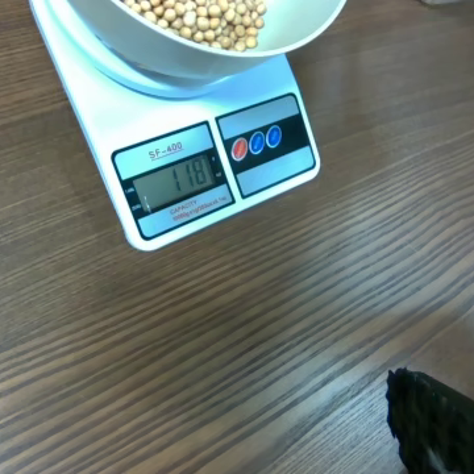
Query: How should the jaws travel relative to themselves to get to the white bowl at <163, 53>? In inches, please.
Result: 0.6 left; 2.5 up; 5.5 forward
Query: How should the jaws travel relative to themselves to get to the scale at <204, 146>? In inches, please.
Result: 0.1 right; 0.2 up; 7.7 forward
